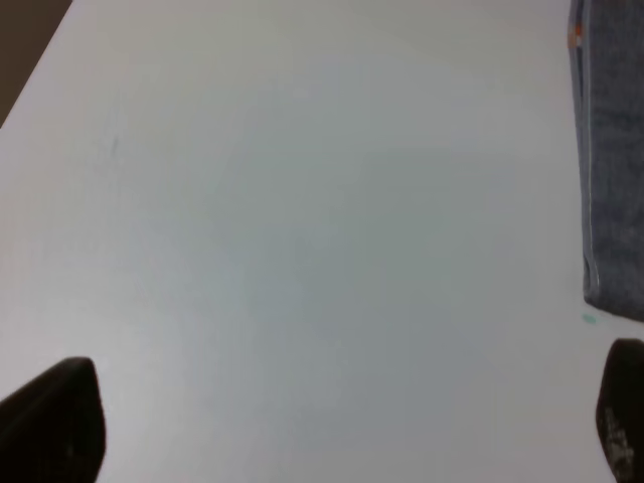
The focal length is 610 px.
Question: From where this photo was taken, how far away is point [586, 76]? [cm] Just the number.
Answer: 50.3

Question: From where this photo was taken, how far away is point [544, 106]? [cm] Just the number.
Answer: 49.7

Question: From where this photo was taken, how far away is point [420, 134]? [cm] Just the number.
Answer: 47.0

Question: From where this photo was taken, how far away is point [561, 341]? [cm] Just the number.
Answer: 39.1

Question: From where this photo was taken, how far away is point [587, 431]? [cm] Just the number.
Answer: 36.2

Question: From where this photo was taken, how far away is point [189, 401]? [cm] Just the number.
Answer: 34.9

